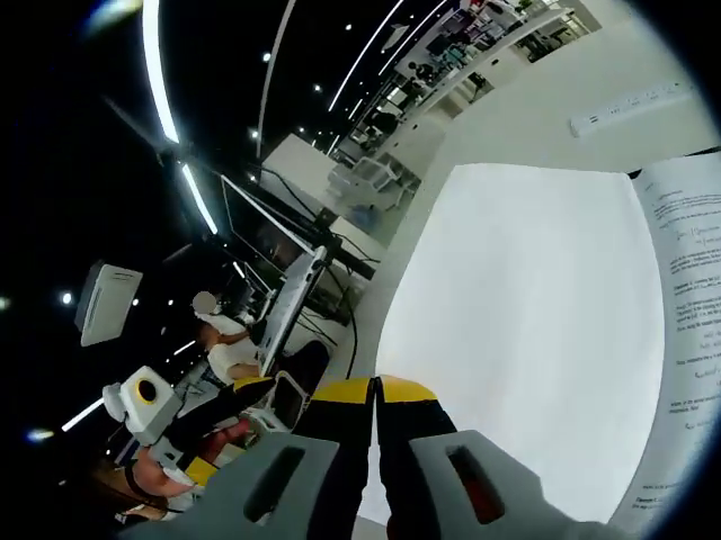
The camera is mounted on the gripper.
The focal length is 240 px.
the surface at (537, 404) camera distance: 11.4 centimetres
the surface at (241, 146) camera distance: 322.4 centimetres
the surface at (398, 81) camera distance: 367.4 centimetres
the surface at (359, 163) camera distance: 301.0 centimetres
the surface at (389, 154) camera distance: 271.5 centimetres
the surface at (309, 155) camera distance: 413.3 centimetres
